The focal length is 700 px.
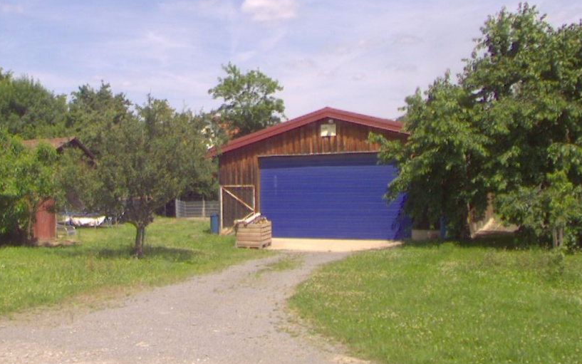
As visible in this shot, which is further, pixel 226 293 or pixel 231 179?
pixel 231 179

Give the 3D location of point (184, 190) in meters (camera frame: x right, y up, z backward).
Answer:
(-3.08, -0.23, -20.05)

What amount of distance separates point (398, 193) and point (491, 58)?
464cm

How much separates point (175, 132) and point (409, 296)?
31.4 ft

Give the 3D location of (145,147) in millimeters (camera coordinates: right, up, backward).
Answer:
(-4074, 927, -19252)

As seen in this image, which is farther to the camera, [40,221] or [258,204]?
[258,204]

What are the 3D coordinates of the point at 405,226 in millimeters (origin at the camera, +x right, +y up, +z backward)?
(4120, -1610, -27664)

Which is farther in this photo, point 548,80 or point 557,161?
point 548,80

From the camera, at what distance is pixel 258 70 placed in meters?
62.8

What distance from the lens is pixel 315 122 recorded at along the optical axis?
2841 cm

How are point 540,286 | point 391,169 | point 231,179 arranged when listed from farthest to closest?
point 231,179 → point 391,169 → point 540,286

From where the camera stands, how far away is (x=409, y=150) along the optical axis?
23.1 meters

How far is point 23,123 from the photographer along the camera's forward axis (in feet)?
160

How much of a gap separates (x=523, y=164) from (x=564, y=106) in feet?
6.04

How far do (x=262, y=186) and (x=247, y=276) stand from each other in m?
12.7

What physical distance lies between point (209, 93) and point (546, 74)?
139ft

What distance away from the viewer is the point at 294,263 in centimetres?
2015

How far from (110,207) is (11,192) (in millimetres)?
3214

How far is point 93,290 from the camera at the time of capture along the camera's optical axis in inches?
529

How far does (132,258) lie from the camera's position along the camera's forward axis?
58.8ft

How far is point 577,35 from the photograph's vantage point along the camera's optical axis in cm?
2447

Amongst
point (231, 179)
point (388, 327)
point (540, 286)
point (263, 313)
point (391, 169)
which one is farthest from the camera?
point (231, 179)

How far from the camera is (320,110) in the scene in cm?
2793
